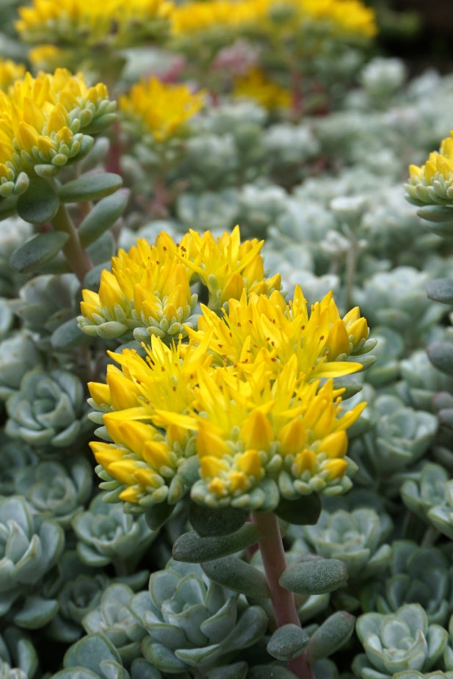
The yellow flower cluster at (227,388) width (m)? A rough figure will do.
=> Something like 0.05 metres.
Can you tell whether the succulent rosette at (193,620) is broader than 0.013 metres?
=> Yep
